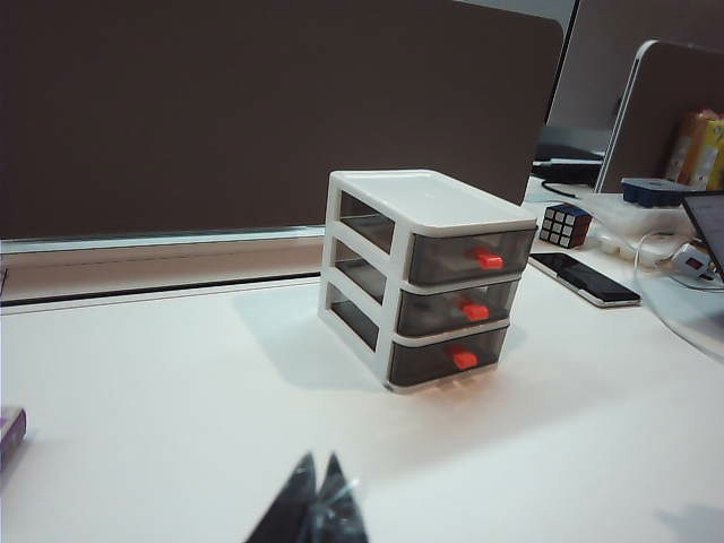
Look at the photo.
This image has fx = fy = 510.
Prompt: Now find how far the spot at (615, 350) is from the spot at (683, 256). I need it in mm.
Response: The estimated distance from the spot at (615, 350) to the spot at (683, 256) is 329 mm.

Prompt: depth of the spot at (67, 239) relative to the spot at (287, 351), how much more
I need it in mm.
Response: Measured from the camera, the spot at (67, 239) sits behind the spot at (287, 351) by 146 mm.

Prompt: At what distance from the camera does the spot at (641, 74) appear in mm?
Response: The spot at (641, 74) sits 955 mm from the camera.

